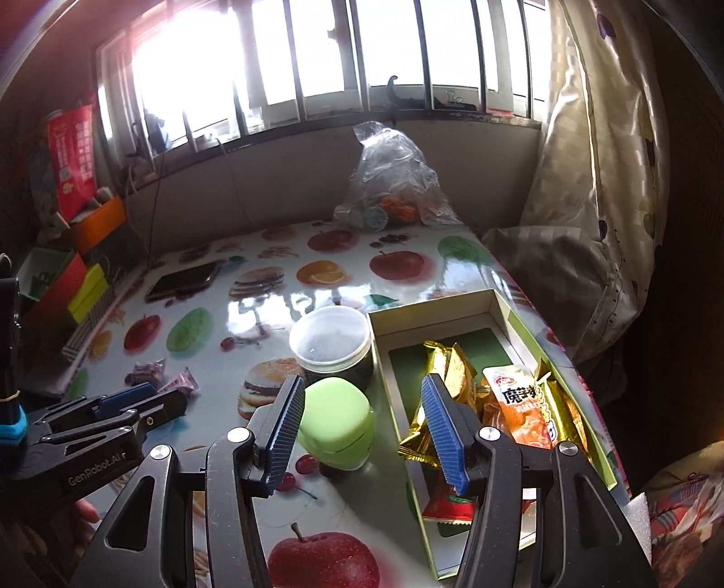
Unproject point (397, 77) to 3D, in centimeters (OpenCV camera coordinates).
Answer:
(8.6, -54.5, 48.7)

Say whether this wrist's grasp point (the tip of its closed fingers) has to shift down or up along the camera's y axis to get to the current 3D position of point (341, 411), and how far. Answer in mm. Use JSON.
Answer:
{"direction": "down", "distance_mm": 30}

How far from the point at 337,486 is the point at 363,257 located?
338 millimetres

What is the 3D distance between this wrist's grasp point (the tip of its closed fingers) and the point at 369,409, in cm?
5.7

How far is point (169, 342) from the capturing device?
33.4cm

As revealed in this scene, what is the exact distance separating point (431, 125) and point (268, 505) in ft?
2.270

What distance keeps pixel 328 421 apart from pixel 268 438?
0.317ft

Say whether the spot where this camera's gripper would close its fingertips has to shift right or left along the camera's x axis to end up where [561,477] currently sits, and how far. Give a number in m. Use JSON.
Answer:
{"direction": "right", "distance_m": 0.053}

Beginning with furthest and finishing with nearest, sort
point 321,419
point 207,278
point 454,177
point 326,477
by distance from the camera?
point 454,177 → point 207,278 → point 326,477 → point 321,419

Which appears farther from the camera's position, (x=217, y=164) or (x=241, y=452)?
(x=217, y=164)

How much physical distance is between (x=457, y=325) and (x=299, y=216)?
467 mm

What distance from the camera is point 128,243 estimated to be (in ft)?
1.833

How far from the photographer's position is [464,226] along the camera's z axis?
19.33 inches

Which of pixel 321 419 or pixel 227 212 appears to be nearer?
pixel 321 419

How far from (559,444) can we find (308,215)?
637 mm

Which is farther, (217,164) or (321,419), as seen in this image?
(217,164)

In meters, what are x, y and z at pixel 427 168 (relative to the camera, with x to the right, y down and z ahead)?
(0.111, -0.229, 0.410)

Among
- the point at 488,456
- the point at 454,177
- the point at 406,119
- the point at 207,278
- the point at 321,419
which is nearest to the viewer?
the point at 488,456

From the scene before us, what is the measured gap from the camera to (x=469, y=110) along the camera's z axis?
49.8cm

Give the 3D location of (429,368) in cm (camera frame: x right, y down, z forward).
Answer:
(6.2, 5.5, 24.2)

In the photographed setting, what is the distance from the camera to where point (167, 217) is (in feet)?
1.836

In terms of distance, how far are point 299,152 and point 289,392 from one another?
0.578m

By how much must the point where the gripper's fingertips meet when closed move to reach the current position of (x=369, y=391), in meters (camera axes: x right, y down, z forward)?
(0.007, 0.041, 0.122)

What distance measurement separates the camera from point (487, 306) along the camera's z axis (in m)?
0.299

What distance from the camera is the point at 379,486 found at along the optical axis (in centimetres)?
18.3

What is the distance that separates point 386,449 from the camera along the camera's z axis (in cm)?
20.6

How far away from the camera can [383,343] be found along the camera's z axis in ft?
0.950
